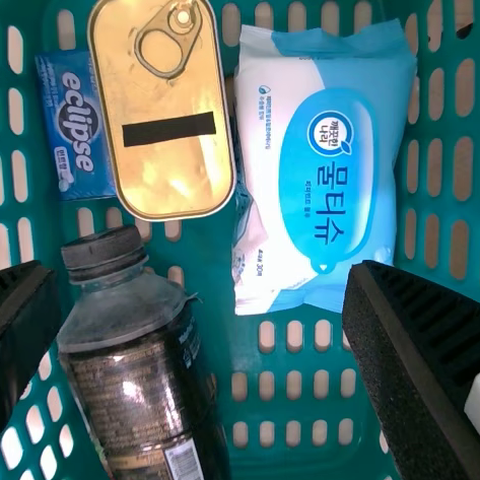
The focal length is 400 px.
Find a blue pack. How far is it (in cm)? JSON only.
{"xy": [65, 71], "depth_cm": 20.1}
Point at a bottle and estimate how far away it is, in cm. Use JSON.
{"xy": [131, 355], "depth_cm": 18.4}
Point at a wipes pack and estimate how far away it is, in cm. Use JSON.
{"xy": [323, 98], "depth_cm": 17.7}
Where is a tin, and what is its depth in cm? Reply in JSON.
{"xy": [155, 55], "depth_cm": 17.5}
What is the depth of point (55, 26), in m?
0.22
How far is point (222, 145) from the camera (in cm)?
18.2
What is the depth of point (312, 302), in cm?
22.1
